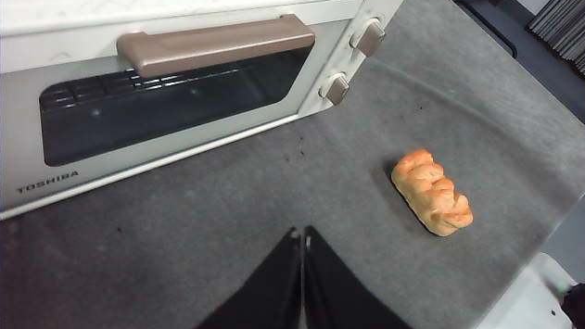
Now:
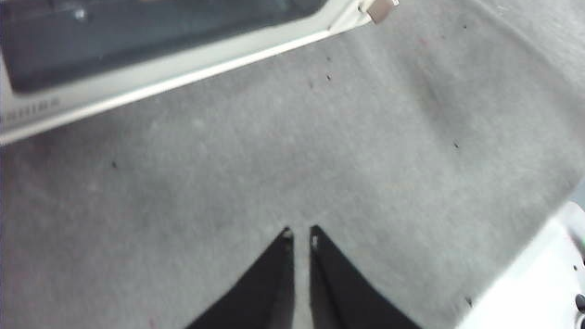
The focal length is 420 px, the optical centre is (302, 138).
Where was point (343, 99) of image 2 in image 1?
[316, 169]
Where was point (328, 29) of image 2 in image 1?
[297, 112]
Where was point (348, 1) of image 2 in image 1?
[309, 89]
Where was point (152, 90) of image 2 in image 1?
[151, 165]
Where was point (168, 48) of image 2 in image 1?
[164, 130]
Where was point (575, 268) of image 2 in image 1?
[553, 313]
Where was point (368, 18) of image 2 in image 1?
[330, 103]
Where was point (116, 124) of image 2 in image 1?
[121, 196]
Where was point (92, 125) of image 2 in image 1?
[102, 198]
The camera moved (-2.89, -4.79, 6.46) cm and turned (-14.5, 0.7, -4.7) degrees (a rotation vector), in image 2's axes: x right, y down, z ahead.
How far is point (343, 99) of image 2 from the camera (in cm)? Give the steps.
In image 1: (316, 169)
Lens distortion: small
Corrected for the turn = (316, 169) rotated by (14.5, -0.7, 4.7) degrees = (313, 63)
Shift in y = 63 - 99 = -36 px
Pixels from centre = 63 - 138 = -75 px
Depth = (focal length * move down - pixels from centre * move ahead) / shift = (420 * (-4.79) - (-75) * 6.46) / (-36) = (-2011.8 - (-484.5)) / (-36) = -1527.3 / (-36) = 42.4 cm
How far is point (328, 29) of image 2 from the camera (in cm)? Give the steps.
In image 1: (297, 112)
Lens distortion: small
Corrected for the turn = (297, 112) rotated by (14.5, -0.7, 4.7) degrees = (298, 1)
Shift in x = 298 - 328 = -30 px
Pixels from centre = 298 - 302 = -4 px
Depth = (focal length * move right - pixels from centre * move ahead) / shift = (420 * (-2.89) - (-4) * 6.46) / (-30) = (-1213.8 - (-25.84)) / (-30) = -1187.96 / (-30) = 39.6 cm
